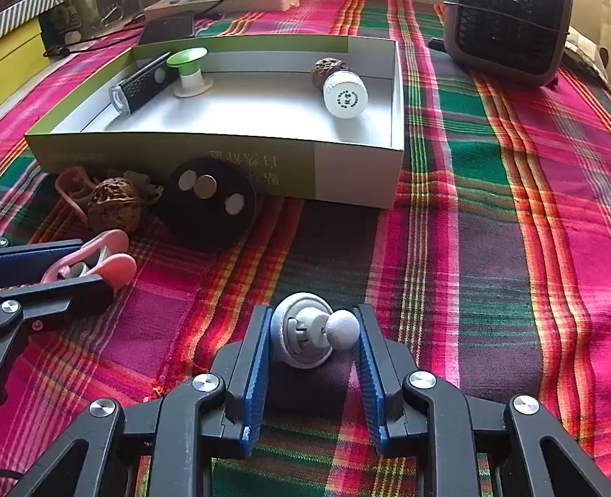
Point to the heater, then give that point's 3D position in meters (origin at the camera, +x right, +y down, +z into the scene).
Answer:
[509, 9], at (0.174, -0.200, 0.203)

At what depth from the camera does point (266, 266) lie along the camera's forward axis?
148 millimetres

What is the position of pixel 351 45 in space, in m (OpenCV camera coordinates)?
(0.035, -0.153, 0.229)

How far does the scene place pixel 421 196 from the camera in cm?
16.7

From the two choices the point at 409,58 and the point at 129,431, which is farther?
the point at 409,58

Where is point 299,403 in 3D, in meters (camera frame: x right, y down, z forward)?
(-0.002, 0.054, 0.112)

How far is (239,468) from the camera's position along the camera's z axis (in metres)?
0.098

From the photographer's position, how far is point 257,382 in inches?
3.40

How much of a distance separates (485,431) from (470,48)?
30.6 cm

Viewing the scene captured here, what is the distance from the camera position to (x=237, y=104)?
22.9cm

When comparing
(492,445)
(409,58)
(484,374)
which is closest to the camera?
(492,445)

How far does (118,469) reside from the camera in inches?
2.24

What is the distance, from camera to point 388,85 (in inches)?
9.37

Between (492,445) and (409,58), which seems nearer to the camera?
(492,445)

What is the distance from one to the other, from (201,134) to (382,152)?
0.081 meters

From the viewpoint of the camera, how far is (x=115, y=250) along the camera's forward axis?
0.469 feet

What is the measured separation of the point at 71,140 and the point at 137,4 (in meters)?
0.605

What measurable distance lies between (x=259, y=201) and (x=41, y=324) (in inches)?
4.59
